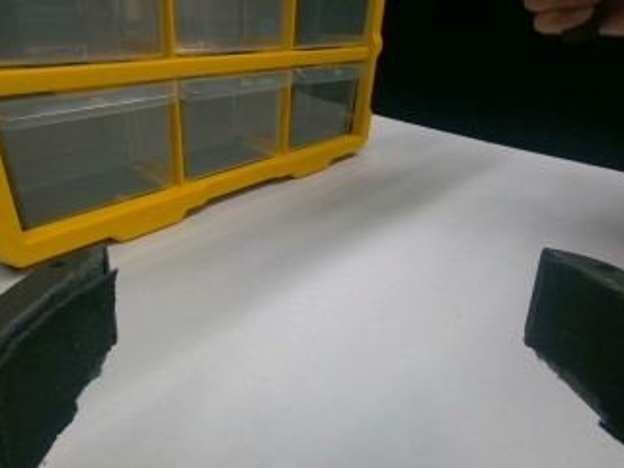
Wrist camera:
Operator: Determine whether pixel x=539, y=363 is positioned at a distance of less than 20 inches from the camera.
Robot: Yep
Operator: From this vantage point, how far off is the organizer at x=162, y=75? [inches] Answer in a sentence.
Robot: I'd say 10.9 inches.
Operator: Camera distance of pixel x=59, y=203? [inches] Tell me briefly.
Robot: Roughly 10.3 inches.
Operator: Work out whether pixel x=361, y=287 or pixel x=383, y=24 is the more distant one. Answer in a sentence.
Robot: My answer is pixel x=383, y=24.
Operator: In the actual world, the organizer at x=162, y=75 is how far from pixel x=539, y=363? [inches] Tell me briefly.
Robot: Close to 11.2 inches.
